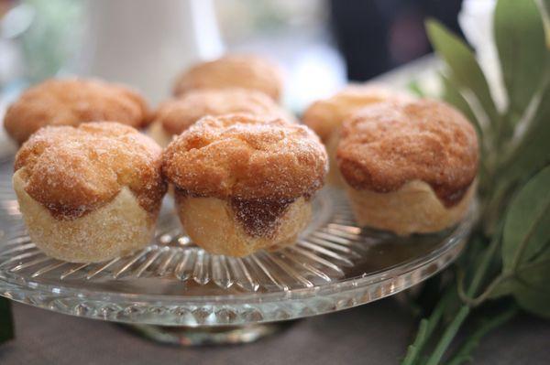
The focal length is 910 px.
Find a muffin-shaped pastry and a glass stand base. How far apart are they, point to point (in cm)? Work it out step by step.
Muffin-shaped pastry: at (245, 182), depth ~ 38.6 cm
Glass stand base: at (206, 334), depth ~ 42.3 cm
Difference in the image plane ~ 7.3 cm
Depth difference = 42.3 - 38.6 = 3.7 cm
Distance = sqrt(difference in the image plane**2 + depth difference**2) = sqrt(7.3**2 + 3.7**2) = 8.2 cm
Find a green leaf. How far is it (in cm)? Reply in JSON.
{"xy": [462, 65], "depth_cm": 47.9}
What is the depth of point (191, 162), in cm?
38.9
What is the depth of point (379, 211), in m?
0.428
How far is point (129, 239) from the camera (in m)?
0.398
